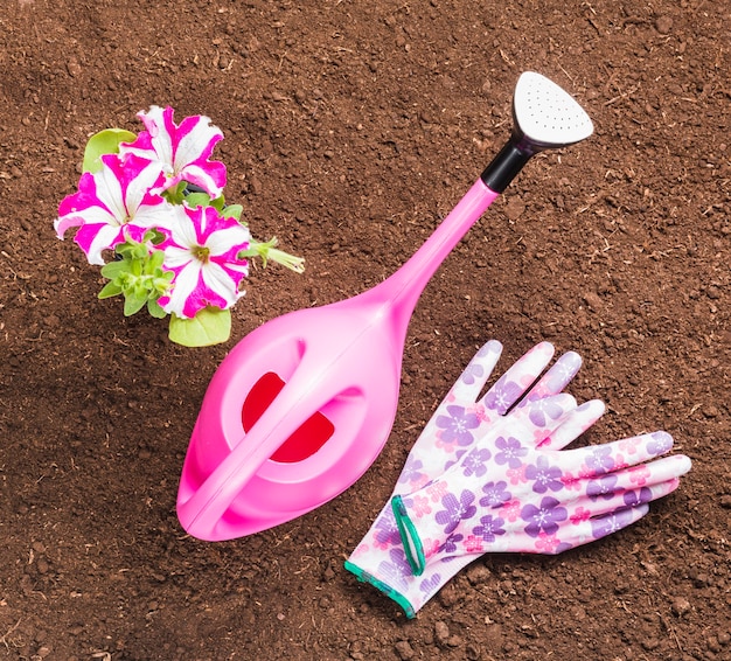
Input: Where along the depth axis is the watering can sprinkler head, counting from the camera? Measure in mm.
Output: 929 mm
Input: Determine the distance from the watering can handle seen at (249,459) to the watering can sprinkler head seen at (536,127). Measure in mm.
Output: 314 mm
Input: Give the depth of the petunia plant relative to the camera. Measure in mm.
Output: 878 mm
Input: How far into the scene is the green glove cuff seen at (409,537), counting from the camera? Measure in mm.
Output: 1052 mm
Input: Of the surface at (221,275) and the surface at (597,148), which lies nearer to the camera?
Output: The surface at (221,275)
Input: Which lies at the greater depth: the surface at (217,30) or the watering can handle?
Output: The surface at (217,30)
Input: How far off is the surface at (434,172) from whoever took this picture? Measure in mm.
Output: 1127 mm
